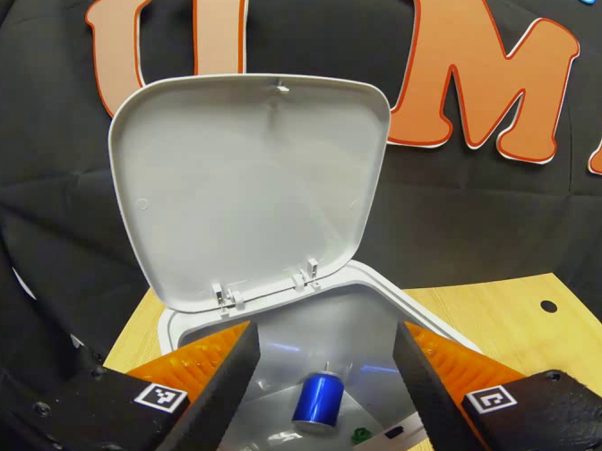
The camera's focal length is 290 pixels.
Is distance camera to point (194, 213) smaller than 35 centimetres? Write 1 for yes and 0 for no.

1

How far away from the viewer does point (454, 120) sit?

Its depth is about 36.0 centimetres.

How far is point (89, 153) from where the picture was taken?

About 39.8 centimetres from the camera.

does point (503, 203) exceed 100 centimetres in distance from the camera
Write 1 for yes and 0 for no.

0

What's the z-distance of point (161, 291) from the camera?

Around 21.3 centimetres.

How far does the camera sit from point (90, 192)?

Somewhere near 44.2 centimetres.

